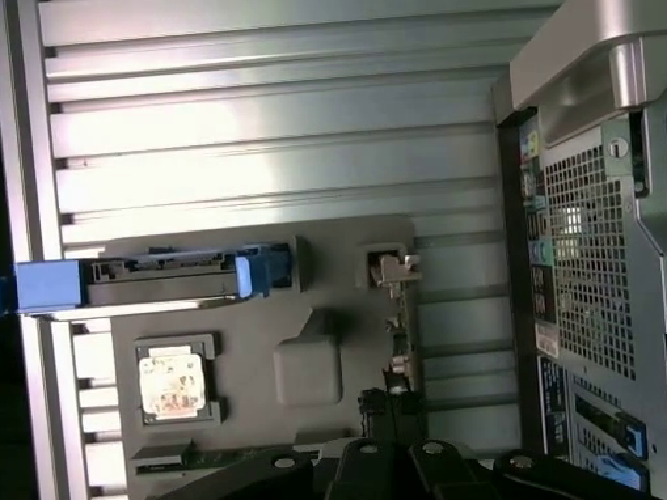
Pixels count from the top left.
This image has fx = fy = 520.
**Of the two, the spot at pixel (7, 270) and the spot at pixel (547, 94), which is closest to the camera?
(A) the spot at pixel (7, 270)
(B) the spot at pixel (547, 94)**
B

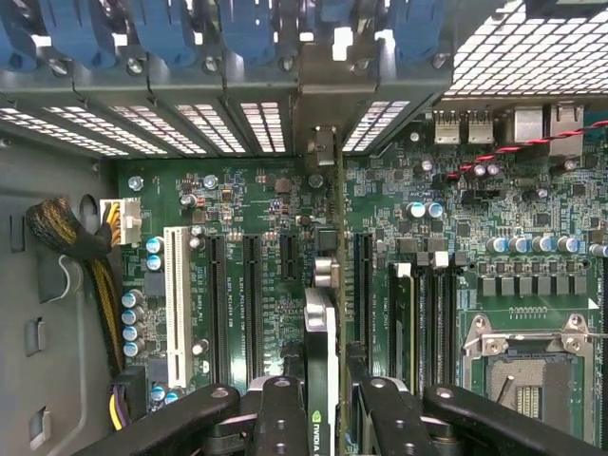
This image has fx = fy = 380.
**Of the two, the spot at pixel (196, 210) and the spot at pixel (439, 49), which is closest to the camera?
(A) the spot at pixel (196, 210)
(B) the spot at pixel (439, 49)**
B

